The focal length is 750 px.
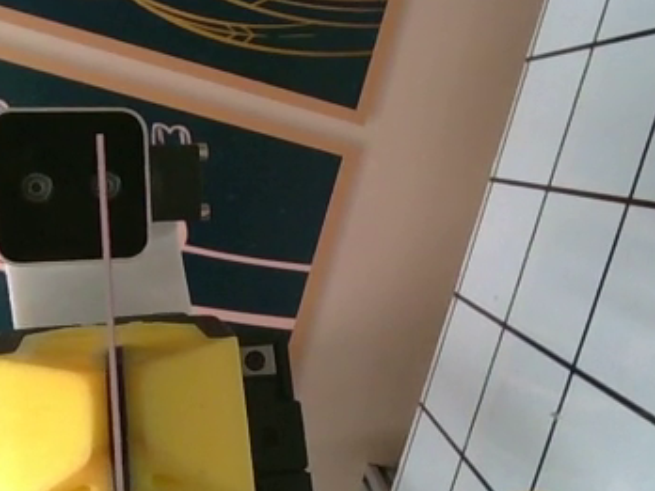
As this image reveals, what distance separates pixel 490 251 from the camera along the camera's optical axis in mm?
586

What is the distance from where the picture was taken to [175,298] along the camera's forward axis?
0.22 metres

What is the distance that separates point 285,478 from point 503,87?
523 millimetres

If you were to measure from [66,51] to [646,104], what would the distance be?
458mm

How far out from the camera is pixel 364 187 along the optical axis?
0.68 meters

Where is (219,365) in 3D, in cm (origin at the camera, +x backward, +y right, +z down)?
(-13.6, -2.0, 2.2)

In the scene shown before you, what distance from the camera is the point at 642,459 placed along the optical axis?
1.171 ft

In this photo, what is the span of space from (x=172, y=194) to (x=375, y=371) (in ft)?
1.70

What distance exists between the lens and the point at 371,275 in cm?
69.3

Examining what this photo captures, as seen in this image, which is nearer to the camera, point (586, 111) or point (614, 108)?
point (614, 108)

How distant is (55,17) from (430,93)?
13.09 inches

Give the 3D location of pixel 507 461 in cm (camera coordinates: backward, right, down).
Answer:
(-47.7, 11.4, 13.8)

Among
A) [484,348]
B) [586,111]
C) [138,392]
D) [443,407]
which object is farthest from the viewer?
[443,407]

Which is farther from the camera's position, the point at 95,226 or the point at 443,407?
the point at 443,407

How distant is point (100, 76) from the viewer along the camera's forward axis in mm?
636

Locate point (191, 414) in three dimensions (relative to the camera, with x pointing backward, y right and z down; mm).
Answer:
(-128, -24, 30)

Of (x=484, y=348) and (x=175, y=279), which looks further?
(x=484, y=348)

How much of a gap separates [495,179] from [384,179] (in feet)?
0.36

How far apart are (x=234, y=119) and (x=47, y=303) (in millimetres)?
476

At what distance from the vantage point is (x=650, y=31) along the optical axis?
17.67 inches

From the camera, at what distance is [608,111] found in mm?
471

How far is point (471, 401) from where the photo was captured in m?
0.55

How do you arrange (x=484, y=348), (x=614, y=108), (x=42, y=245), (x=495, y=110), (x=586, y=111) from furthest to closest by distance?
(x=495, y=110), (x=484, y=348), (x=586, y=111), (x=614, y=108), (x=42, y=245)
